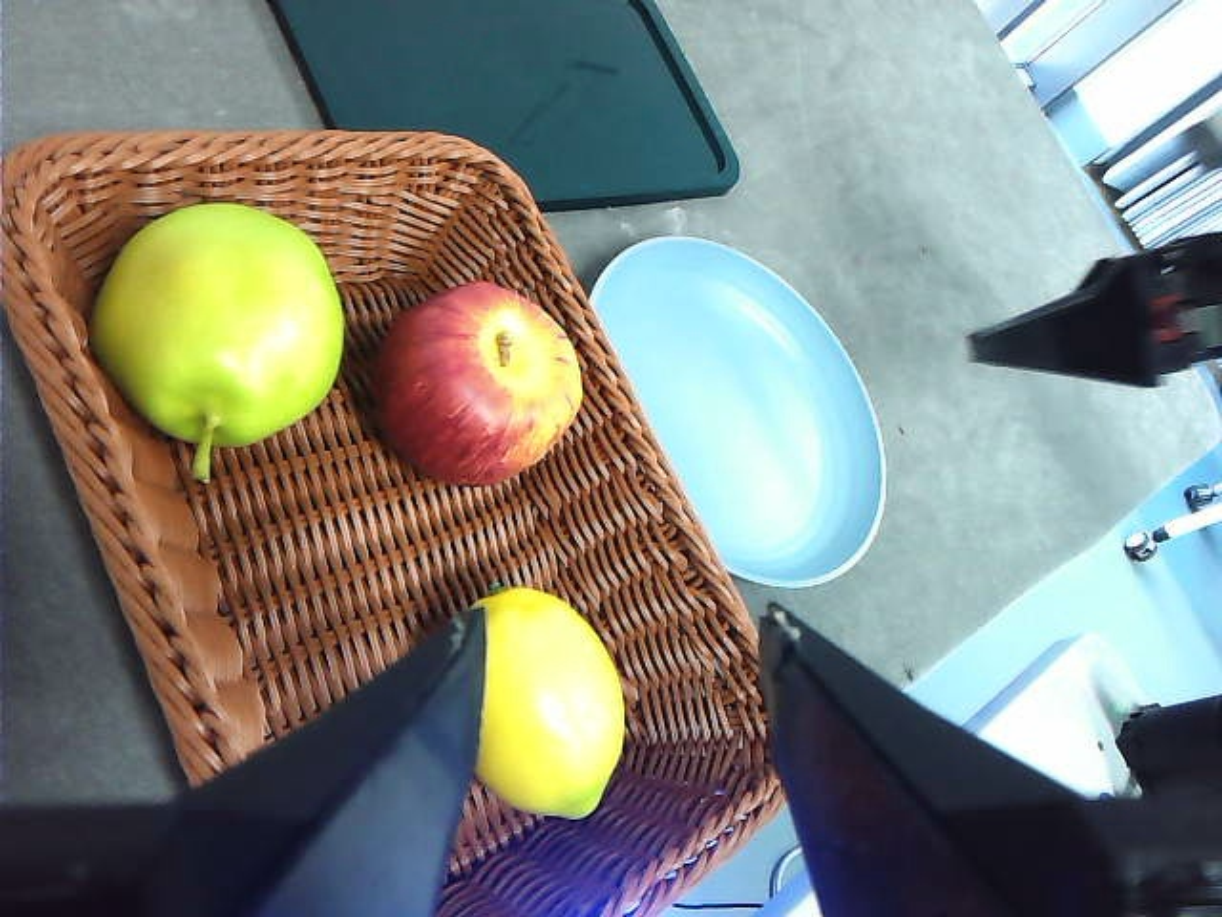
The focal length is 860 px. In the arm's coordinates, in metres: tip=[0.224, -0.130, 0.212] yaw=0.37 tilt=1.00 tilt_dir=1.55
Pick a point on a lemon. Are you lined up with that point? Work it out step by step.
Lemon: at (554, 696)
Where the gripper would land if it went straight down: (307, 819)
Offset right in the image ≈ -0.021 m, ignoring height (the point only appears right of the landing spot because of the viewpoint)
Offset up in the image ≈ -0.018 m, ignoring height (the point only appears above the landing spot because of the viewpoint)
Image right, in the arm's axes = (cos(yaw), sin(yaw)) = (cos(0.37), sin(0.37)) = (0.932, 0.362)
Image up, in the arm's axes = (-sin(yaw), cos(yaw)) = (-0.362, 0.932)
Move = offset right × image right + offset up × image up = -0.021 × (0.932, 0.362) + (-0.018) × (-0.362, 0.932) = (-0.013, -0.024) m
Goal = tip + move = (0.224, -0.130) + (-0.013, -0.024) = (0.211, -0.154) m
Length of the move = √((-0.013)² + (-0.024)²) = 0.027 m
Lined up (within 0.02 m)? 0.027 ≥ 0.02, so no
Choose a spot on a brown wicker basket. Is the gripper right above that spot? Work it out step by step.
Brown wicker basket: at (273, 583)
Where the gripper would land if it went straight down: (307, 819)
Offset right in the image ≈ -0.028 m
Offset up in the image ≈ 0.071 m
Image right, in the arm's axes = (cos(yaw), sin(yaw)) = (cos(0.37), sin(0.37)) = (0.932, 0.362)
Image up, in the arm's axes = (-sin(yaw), cos(yaw)) = (-0.362, 0.932)
Move = offset right × image right + offset up × image up = -0.028 × (0.932, 0.362) + 0.071 × (-0.362, 0.932) = (-0.052, 0.056) m
Goal = tip + move = (0.224, -0.130) + (-0.052, 0.056) = (0.172, -0.074) m
Length of the move = √((-0.052)² + 0.056²) = 0.076 m
Lined up (within 0.02 m)? 0.076 ≥ 0.02, so no
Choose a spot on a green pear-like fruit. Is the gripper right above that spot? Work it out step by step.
Green pear-like fruit: at (218, 314)
Where the gripper would land if it went straight down: (307, 819)
Offset right in the image ≈ -0.067 m
Offset up in the image ≈ 0.120 m
Image right, in the arm's axes = (cos(yaw), sin(yaw)) = (cos(0.37), sin(0.37)) = (0.932, 0.362)
Image up, in the arm's axes = (-sin(yaw), cos(yaw)) = (-0.362, 0.932)
Move = offset right × image right + offset up × image up = -0.067 × (0.932, 0.362) + 0.120 × (-0.362, 0.932) = (-0.106, 0.088) m
Goal = tip + move = (0.224, -0.130) + (-0.106, 0.088) = (0.118, -0.042) m
Length of the move = √((-0.106)² + 0.088²) = 0.138 m
Lined up (within 0.02 m)? 0.138 ≥ 0.02, so no
